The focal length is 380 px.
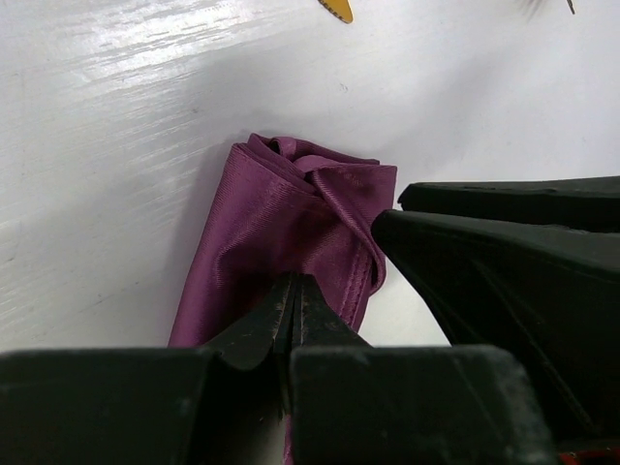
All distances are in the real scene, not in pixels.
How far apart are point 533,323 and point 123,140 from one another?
0.13 m

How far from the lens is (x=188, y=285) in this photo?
0.13 meters

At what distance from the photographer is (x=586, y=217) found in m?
0.11

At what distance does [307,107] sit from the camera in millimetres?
148

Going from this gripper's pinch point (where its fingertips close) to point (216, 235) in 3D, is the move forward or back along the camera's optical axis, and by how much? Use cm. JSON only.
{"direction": "back", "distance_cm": 2.4}

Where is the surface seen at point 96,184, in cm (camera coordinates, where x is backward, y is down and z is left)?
(-11.4, -1.6, 6.5)

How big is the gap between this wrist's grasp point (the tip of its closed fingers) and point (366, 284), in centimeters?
3.1

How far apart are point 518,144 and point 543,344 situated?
192 mm

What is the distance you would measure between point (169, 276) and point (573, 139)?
1.027 feet

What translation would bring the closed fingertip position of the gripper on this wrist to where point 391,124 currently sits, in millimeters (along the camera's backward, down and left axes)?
(-27, -69, -43)

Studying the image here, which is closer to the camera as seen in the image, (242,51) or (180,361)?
(180,361)

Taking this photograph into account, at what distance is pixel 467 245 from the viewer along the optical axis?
0.10 metres

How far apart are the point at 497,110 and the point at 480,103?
19 mm

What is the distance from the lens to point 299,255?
14.2 cm

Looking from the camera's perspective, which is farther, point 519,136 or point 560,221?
point 519,136

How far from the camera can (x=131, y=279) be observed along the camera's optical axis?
128 mm

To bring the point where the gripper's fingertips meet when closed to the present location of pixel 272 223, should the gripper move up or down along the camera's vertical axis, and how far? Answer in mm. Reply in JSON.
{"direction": "up", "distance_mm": 21}

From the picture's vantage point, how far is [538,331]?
0.10m

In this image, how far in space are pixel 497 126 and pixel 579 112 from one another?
11.2 centimetres

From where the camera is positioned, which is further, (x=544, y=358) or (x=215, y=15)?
(x=215, y=15)

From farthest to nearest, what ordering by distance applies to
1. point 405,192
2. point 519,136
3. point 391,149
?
point 519,136 > point 391,149 > point 405,192

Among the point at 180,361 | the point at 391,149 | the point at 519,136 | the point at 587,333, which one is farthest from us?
the point at 519,136

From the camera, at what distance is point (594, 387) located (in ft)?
0.29

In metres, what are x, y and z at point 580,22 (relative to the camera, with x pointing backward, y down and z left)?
(-0.248, -0.142, -0.177)

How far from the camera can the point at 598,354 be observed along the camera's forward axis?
0.284 feet

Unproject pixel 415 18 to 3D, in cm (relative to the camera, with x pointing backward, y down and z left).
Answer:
(-16.6, -9.7, -4.5)

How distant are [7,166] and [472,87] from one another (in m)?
0.21
